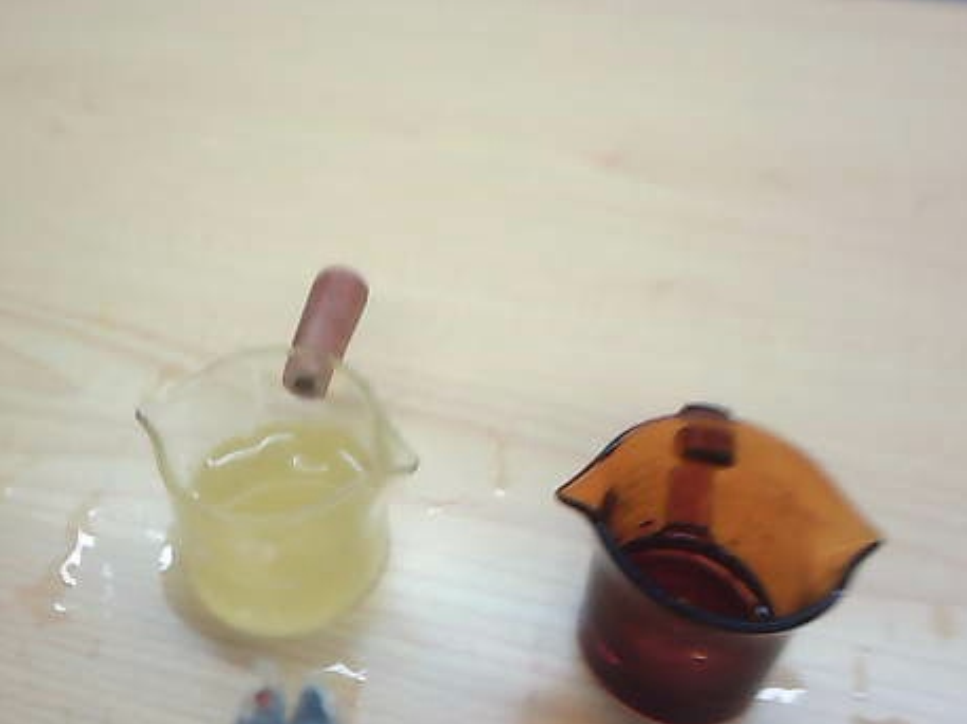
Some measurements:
Given that the amber cup won't move, must the reddish-brown stub handle go left or right to reach it?

Right.

In the picture, does the path from the amber cup to the reddish-brown stub handle go down or up?

Up.

